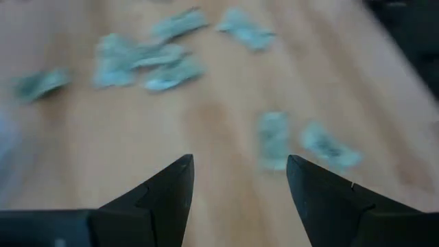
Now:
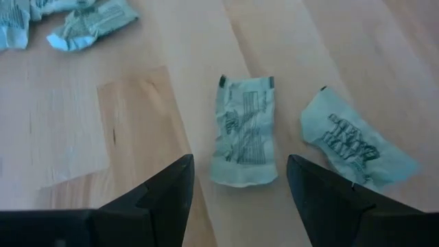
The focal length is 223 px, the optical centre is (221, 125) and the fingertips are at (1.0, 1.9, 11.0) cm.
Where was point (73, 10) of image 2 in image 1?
[164, 64]
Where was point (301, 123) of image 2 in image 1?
[301, 138]
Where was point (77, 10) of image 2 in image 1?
[166, 65]
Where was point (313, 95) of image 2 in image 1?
[305, 123]
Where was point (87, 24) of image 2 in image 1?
[174, 73]
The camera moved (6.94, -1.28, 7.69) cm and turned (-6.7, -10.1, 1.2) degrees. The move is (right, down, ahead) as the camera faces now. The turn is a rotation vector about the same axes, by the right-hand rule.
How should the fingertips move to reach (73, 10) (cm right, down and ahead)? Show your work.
In image 1: (164, 64)
Lens distortion: small
Without the rotation = (164, 64) rotated by (6.7, 10.1, -1.2) degrees = (202, 38)
Disparity in x = 202 - 73 = 129 px
Pixels from centre = 202 - 221 = -19 px
Depth = (focal length * move right - pixels from centre * move ahead) / disparity = (223 * 6.94 - (-19) * 7.69) / 129 = (1547.62 - (-146.11)) / 129 = 1693.73 / 129 = 13.1 cm
Right of the camera ~ -8.8 cm
Down from the camera ~ -6.8 cm
From the fingertips = (right, down, depth) - fingertips = (-8.8, -6.8, 13.1) - (1.0, 1.9, 11.0) = (-9.8, -8.7, 2.1) cm
Would closing now pinch that exact spot? no
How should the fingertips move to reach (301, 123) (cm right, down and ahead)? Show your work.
In image 1: (301, 138)
Lens distortion: small
Without the rotation = (301, 138) rotated by (6.7, 10.1, -1.2) degrees = (349, 110)
Disparity in x = 349 - 301 = 48 px
Pixels from centre = 349 - 221 = 128 px
Depth = (focal length * move right - pixels from centre * move ahead) / disparity = (223 * 6.94 - 128 * 7.69) / 48 = (1547.62 - 984.32) / 48 = 563.3 / 48 = 11.7 cm
Right of the camera = (x - centre x) * depth / focal length = (301 - 221) * 11.7 / 223 = 4.2 cm
Down from the camera = (y - centre y) * depth / focal length = (123 - 125) * 11.7 / 223 = -0.1 cm
From the fingertips = (right, down, depth) - fingertips = (4.2, -0.1, 11.7) - (1.0, 1.9, 11.0) = (3.2, -2.0, 0.7) cm
Would closing now pinch that exact spot? maybe
